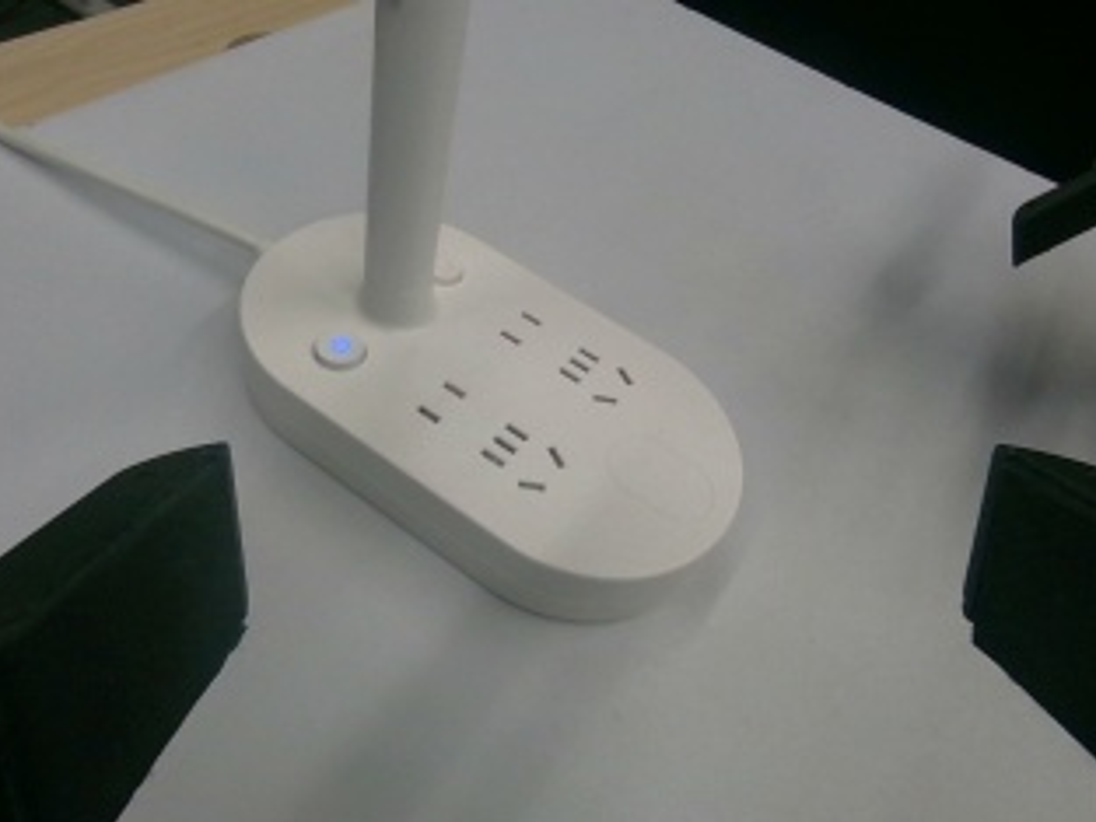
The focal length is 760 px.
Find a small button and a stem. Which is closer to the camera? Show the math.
Small button: at (337, 348), depth ≈ 23.7 cm
Stem: at (411, 141), depth ≈ 19.8 cm
Compare the depths: 19.8 < 23.7
Closer: stem
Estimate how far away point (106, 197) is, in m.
0.304
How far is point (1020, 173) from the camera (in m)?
0.476
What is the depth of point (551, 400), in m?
0.244
